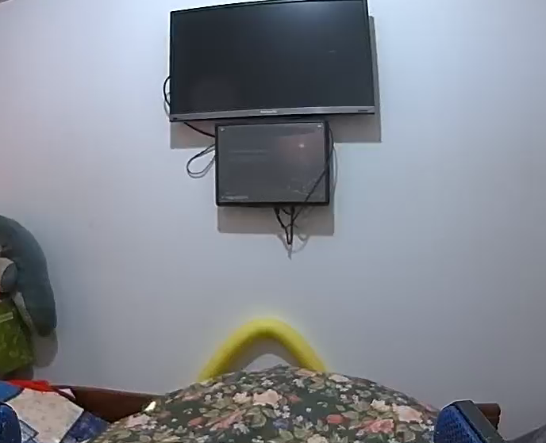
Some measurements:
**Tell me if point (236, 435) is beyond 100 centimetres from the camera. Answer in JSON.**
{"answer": false}

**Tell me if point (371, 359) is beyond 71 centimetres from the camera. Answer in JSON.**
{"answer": true}

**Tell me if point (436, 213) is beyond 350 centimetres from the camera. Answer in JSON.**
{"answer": false}

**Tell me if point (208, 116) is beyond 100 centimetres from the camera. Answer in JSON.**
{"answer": true}

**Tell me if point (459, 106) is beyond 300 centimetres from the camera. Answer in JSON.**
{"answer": false}

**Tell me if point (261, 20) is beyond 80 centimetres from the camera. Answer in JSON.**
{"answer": true}

